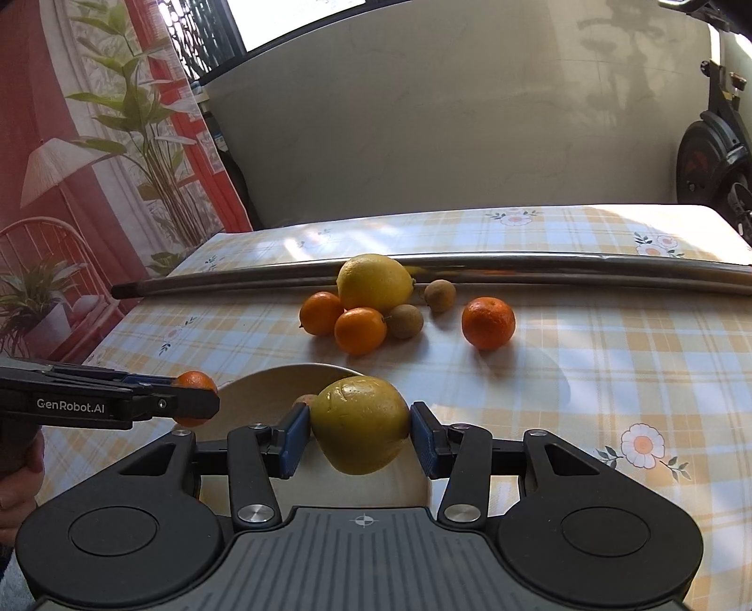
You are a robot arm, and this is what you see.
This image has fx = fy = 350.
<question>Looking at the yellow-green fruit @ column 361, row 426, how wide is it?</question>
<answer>around 3.7 cm</answer>
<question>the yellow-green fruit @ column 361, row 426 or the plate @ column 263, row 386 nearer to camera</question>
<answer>the yellow-green fruit</answer>
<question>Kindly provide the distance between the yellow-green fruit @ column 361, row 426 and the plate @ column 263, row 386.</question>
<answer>around 14.8 cm</answer>
